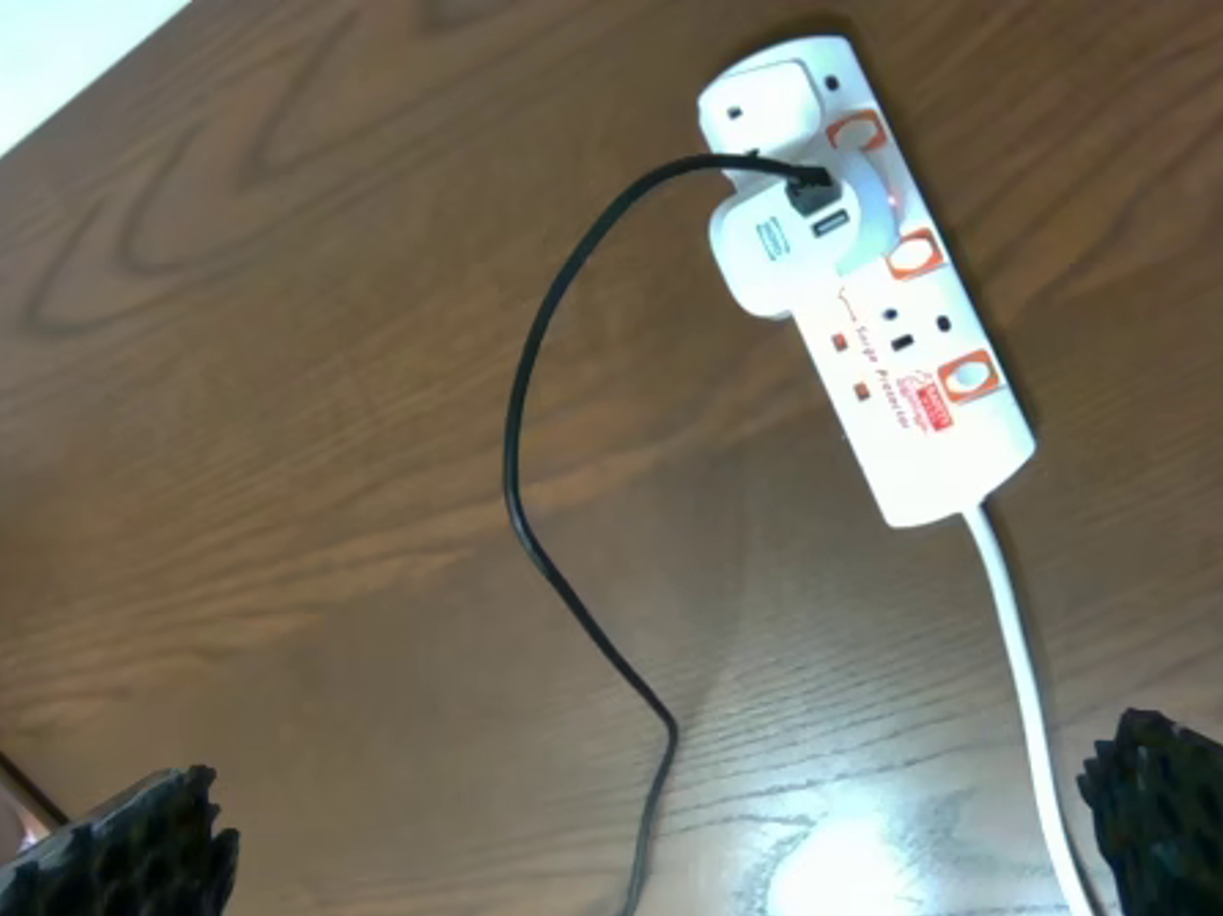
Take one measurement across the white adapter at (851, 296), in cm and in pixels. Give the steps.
True size ≈ 20.5 cm
Endpoints: (741, 64), (955, 512)
Size in the image = √((955 - 741)² + (512 - 64)²) = 496 px
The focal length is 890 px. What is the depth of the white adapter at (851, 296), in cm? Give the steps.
Distance = focal length × true size / size in the image = 890 × 20.5 / 496 = 36.8 cm
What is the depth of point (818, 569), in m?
0.40
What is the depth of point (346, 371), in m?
0.48
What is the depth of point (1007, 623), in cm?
37.2
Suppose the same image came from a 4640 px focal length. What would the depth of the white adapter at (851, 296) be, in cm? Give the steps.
Distance = focal length × true size / size in the image = 4640 × 20.5 / 496 = 191.8 cm
